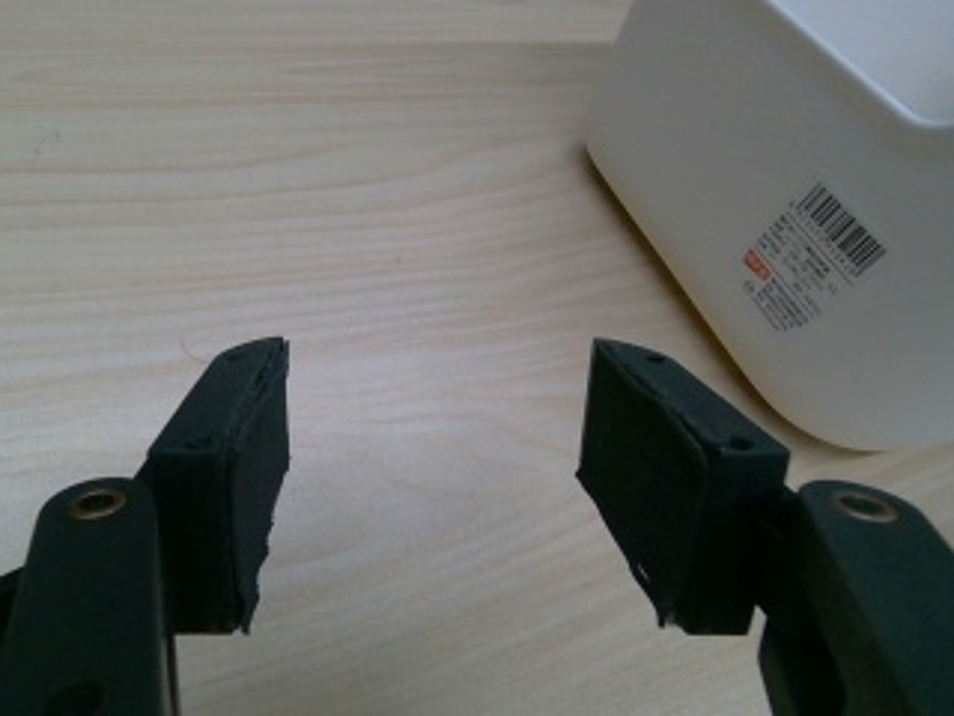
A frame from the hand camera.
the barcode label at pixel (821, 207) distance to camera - 16 centimeters.
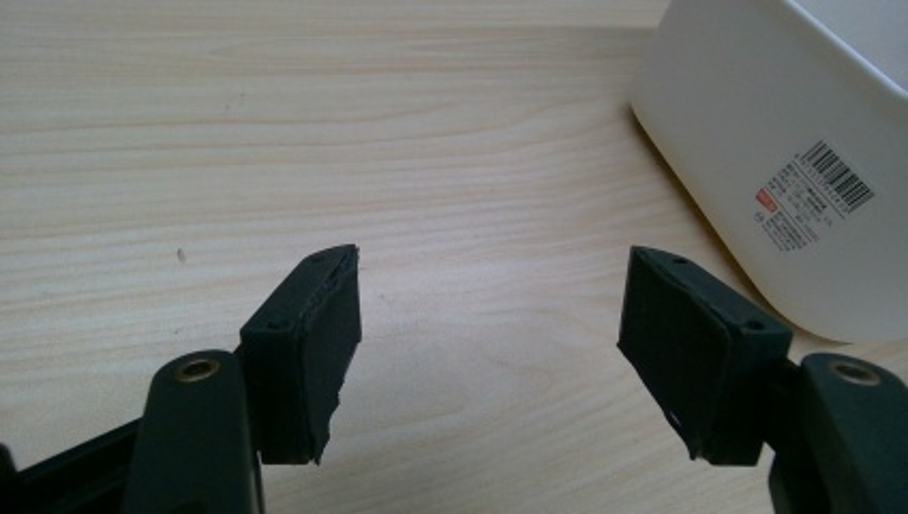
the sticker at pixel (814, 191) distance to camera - 16 centimeters.
